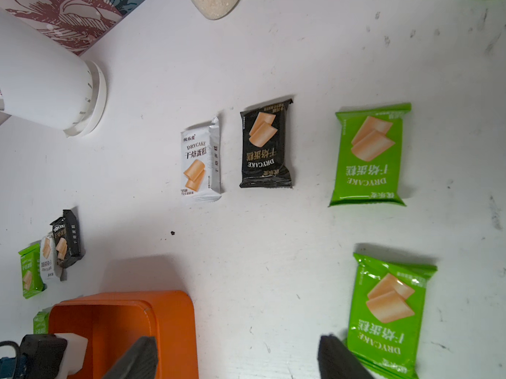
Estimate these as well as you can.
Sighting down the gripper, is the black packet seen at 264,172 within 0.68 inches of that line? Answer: no
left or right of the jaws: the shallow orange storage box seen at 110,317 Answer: I'm going with left.
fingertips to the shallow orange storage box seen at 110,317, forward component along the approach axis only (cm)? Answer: Close to 17.4 centimeters.
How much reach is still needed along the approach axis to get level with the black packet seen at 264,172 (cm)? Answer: Approximately 15.9 centimeters.
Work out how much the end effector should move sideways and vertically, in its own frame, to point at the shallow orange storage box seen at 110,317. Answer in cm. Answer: The gripper should go 17.1 centimeters left and 18.7 centimeters down.
